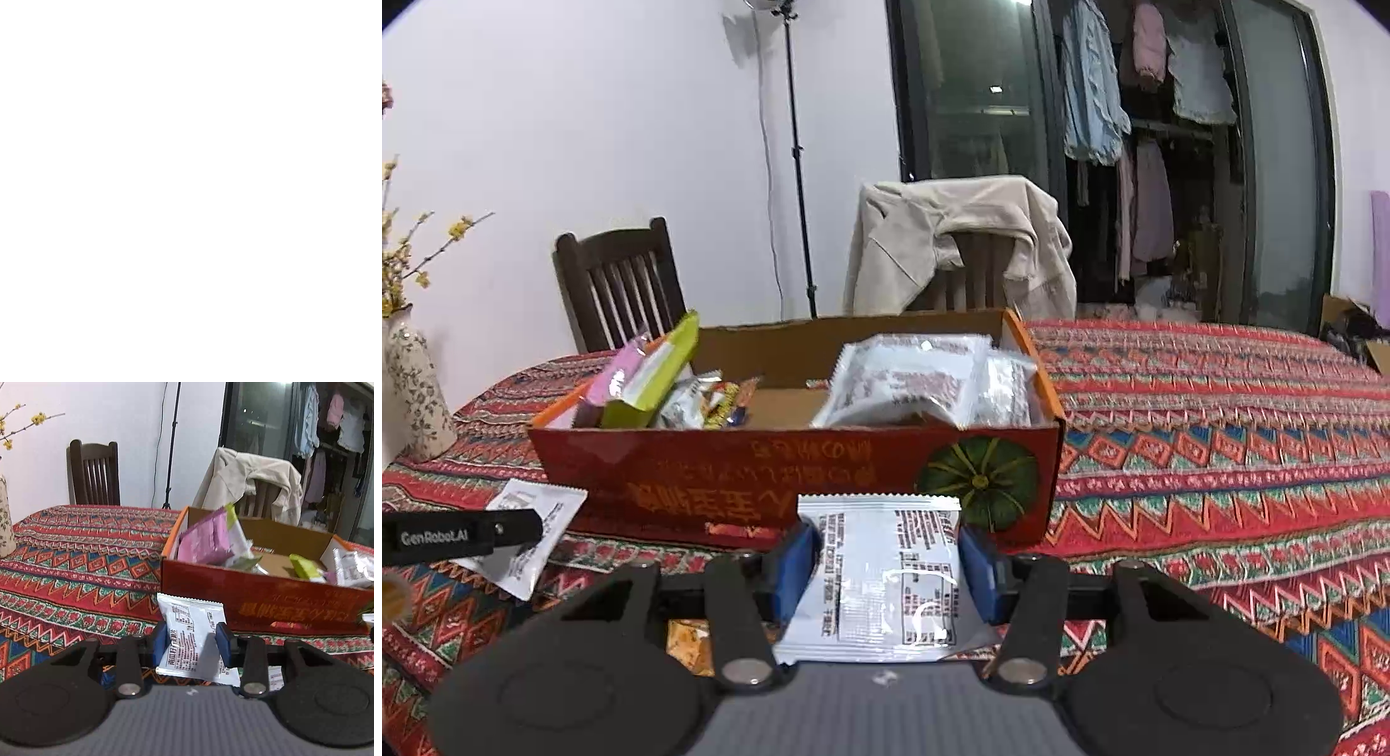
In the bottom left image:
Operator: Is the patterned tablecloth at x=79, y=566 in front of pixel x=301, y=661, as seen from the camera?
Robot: No
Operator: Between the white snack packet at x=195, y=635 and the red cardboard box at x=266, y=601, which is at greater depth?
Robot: The red cardboard box
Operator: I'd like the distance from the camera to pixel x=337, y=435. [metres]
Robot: About 2.002 metres
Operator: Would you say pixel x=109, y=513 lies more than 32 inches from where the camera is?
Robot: No
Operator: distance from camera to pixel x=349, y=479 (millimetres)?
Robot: About 2756 millimetres
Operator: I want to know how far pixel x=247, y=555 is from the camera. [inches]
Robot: About 8.2 inches
